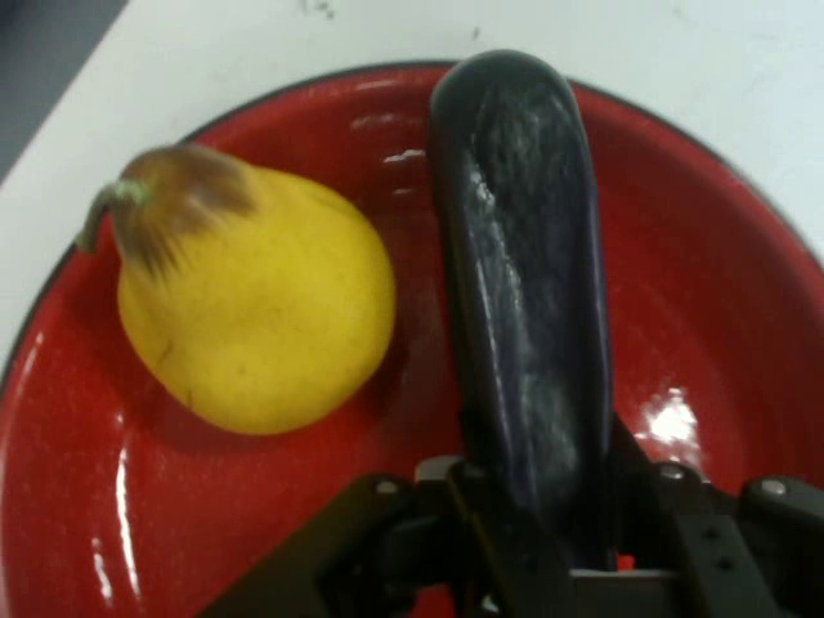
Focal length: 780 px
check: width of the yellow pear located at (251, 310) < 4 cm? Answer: No.
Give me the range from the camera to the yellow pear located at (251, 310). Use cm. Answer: Estimated at 19.3 cm.
